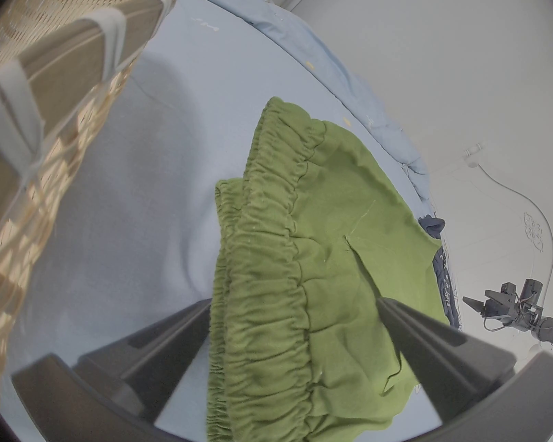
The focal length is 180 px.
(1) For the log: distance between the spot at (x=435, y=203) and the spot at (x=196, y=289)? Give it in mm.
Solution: 1396 millimetres
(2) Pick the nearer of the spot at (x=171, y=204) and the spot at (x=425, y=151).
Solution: the spot at (x=171, y=204)
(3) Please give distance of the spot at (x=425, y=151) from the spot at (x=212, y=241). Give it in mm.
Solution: 1728 millimetres
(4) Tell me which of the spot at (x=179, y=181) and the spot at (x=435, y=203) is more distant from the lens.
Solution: the spot at (x=435, y=203)
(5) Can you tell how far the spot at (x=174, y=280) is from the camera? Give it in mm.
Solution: 76 millimetres
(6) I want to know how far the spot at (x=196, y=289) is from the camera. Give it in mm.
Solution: 80 millimetres
